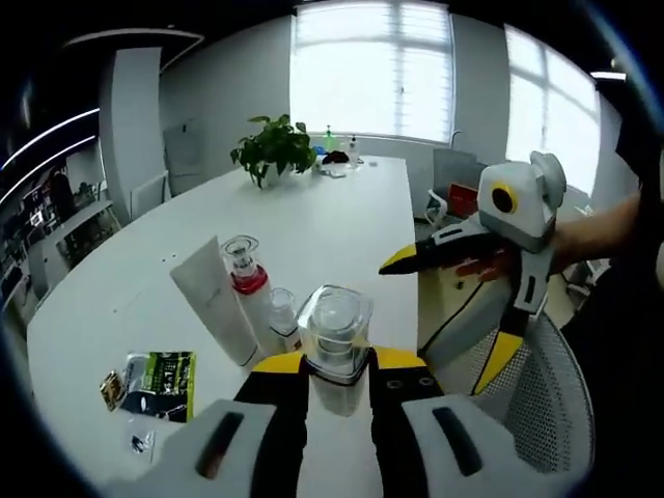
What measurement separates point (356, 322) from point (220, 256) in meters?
0.157

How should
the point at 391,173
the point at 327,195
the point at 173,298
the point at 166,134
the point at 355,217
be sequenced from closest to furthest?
the point at 173,298 < the point at 355,217 < the point at 327,195 < the point at 391,173 < the point at 166,134

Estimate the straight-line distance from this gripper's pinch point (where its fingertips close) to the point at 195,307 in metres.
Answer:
0.126

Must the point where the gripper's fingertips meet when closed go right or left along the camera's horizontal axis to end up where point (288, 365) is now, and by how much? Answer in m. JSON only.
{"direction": "left", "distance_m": 0.021}

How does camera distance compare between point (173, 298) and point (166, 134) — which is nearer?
point (173, 298)

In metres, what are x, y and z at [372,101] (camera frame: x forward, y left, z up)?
(1.903, -0.377, 1.542)

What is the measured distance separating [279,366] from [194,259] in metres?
0.120

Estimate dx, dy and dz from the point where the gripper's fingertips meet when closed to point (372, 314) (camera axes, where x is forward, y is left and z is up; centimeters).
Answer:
(21.9, -6.1, -5.8)

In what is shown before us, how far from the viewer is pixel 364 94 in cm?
188.2

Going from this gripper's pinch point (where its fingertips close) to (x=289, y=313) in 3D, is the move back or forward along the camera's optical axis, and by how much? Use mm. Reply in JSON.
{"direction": "forward", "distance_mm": 90}

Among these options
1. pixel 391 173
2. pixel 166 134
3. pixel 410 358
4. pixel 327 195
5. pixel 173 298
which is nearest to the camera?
pixel 410 358

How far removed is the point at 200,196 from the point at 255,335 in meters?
0.939

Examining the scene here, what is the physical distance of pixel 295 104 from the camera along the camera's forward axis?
207.5 cm

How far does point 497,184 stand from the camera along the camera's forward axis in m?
0.139

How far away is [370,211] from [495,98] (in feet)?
7.445

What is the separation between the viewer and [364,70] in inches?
67.83

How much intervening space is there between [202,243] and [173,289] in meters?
0.192

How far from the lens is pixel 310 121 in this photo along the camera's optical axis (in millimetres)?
2165

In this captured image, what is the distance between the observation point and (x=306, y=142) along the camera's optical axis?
91.0 cm

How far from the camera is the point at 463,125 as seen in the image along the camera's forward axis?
172.1 centimetres

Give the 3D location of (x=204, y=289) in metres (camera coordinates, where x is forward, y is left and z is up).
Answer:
(0.166, 0.116, -0.037)

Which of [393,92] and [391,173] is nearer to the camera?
[391,173]

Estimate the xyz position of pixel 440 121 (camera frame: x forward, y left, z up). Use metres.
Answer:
(1.839, -1.085, 1.328)

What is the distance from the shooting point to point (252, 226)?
0.611m

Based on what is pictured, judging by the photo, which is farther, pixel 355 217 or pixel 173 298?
pixel 355 217

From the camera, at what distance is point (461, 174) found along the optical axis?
1.506m

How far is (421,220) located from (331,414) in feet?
7.923
